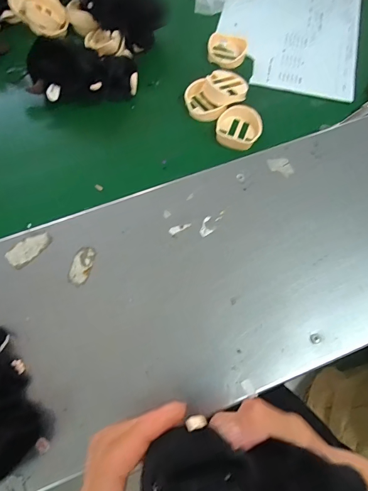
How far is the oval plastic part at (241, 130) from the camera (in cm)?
45.3
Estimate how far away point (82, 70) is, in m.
0.42
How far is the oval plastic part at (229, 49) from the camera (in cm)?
50.6
